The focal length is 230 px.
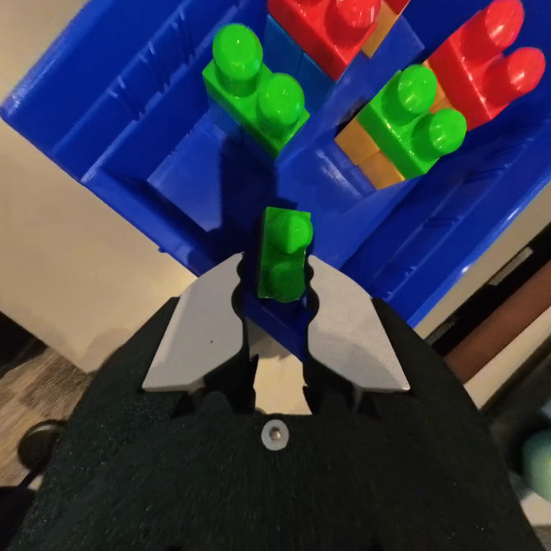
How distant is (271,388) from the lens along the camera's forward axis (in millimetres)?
244

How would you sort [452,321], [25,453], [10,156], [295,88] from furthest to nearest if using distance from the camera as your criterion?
[25,453] > [452,321] > [10,156] > [295,88]

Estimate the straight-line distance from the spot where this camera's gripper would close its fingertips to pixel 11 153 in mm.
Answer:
225

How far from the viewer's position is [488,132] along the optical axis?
0.196 meters

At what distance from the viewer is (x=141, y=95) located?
13.4cm

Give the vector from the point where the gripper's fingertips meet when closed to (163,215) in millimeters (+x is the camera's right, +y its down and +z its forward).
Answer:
(-79, -33, 22)

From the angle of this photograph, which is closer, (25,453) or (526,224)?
(526,224)

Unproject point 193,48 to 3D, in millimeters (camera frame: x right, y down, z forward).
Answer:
(-49, -137, 139)

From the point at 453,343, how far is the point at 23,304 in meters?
0.406

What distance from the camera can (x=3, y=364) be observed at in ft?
0.938

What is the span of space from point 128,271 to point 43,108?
128 millimetres

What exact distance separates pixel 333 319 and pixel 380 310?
19 millimetres

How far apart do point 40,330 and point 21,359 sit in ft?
0.636

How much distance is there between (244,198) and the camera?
0.208 metres

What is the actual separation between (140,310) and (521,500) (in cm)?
41.7

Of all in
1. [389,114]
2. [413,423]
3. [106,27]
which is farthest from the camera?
[389,114]

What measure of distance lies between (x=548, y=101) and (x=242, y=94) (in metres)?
0.222

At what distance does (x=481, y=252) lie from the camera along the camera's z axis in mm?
135

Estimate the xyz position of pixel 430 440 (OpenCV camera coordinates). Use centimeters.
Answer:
(3.4, 3.6, 5.1)

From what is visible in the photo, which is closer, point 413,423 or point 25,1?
point 413,423

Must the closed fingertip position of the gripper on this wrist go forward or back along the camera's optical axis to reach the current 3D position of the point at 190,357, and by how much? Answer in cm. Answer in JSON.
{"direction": "back", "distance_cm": 7.4}

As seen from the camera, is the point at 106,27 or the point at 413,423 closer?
the point at 413,423

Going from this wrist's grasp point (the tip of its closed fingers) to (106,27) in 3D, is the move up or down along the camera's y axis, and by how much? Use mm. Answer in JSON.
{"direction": "up", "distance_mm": 95}

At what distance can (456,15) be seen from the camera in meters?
0.180

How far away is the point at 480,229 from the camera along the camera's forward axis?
0.467ft

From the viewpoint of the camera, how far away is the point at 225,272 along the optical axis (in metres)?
0.108

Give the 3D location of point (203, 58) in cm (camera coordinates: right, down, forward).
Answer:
(-4.6, -13.9, 14.8)
